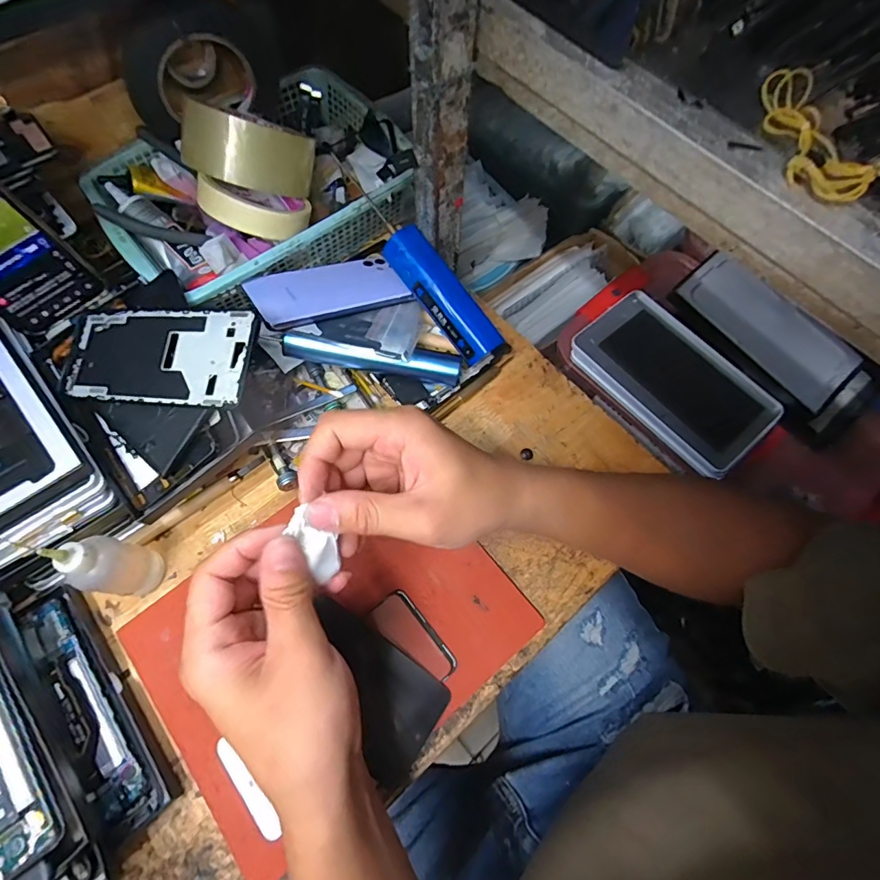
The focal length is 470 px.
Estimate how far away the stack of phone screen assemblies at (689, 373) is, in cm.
45.7
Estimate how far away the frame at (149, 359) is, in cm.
35.2
